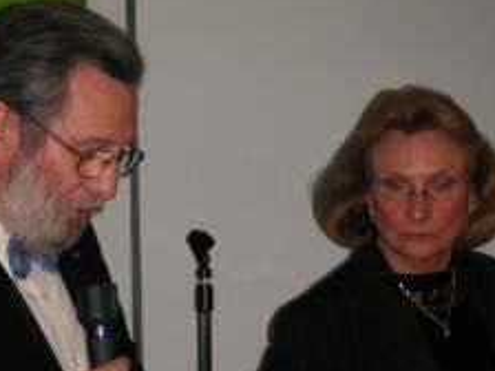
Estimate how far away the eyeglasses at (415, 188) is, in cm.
388.5
